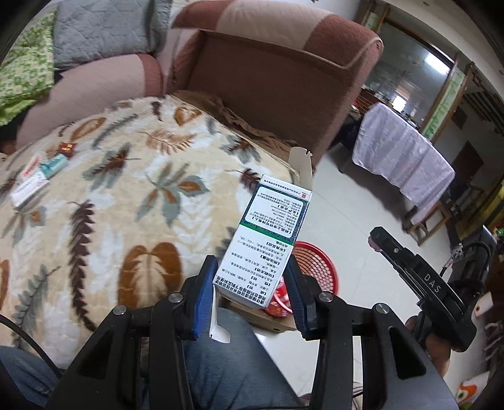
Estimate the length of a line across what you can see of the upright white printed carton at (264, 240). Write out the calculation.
Real size: about 3.4 cm
Opposite edges: (237, 228), (291, 253)
Size in pixels = sqrt((291 - 237)^2 + (253 - 228)^2) = 60 px
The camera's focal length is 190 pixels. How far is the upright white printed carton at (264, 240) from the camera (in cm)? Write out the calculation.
Depth = focal length * real size / size in pixels = 190 * 3.4 / 60 = 10.8 cm
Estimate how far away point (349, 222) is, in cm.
119.0
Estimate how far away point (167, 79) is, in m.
0.681
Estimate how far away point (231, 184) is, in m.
0.419
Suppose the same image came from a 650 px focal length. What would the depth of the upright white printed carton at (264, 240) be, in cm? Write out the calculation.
Depth = focal length * real size / size in pixels = 650 * 3.4 / 60 = 36.8 cm
